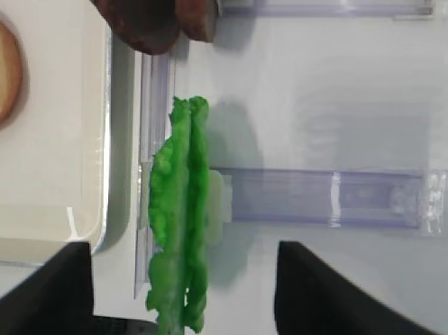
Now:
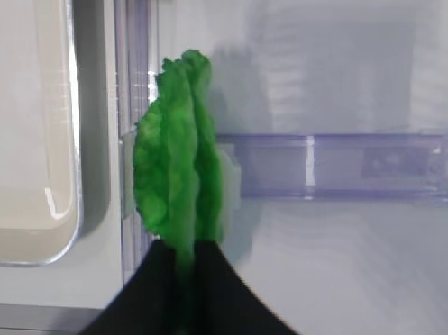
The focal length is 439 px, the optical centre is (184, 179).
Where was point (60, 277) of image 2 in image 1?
hidden
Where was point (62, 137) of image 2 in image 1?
[95, 166]
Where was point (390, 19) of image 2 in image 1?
[356, 82]
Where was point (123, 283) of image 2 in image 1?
[135, 293]
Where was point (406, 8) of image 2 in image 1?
[367, 74]
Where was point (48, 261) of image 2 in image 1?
hidden
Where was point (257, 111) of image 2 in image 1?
[250, 150]
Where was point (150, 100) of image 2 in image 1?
[166, 138]
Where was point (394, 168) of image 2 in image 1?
[364, 201]
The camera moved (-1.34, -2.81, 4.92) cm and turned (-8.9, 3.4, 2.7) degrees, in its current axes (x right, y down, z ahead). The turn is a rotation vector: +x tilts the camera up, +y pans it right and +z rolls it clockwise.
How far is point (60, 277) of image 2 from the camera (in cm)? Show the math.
In image 1: hidden, so can't triangulate
Depth by eye ~ 25.6 cm
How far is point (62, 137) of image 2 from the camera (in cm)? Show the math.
In image 1: (95, 166)
Lens distortion: small
Without the rotation = (95, 166) rotated by (8.9, -3.4, -2.7) degrees = (64, 101)
Disparity in y = 101 - 137 = -36 px
Pixels from centre = 101 - 179 = -78 px
Depth = (focal length * move down - pixels from centre * move ahead) / disparity = (439 * (-2.81) - (-78) * 4.92) / (-36) = (-1233.59 - (-383.76)) / (-36) = -849.83 / (-36) = 23.6 cm
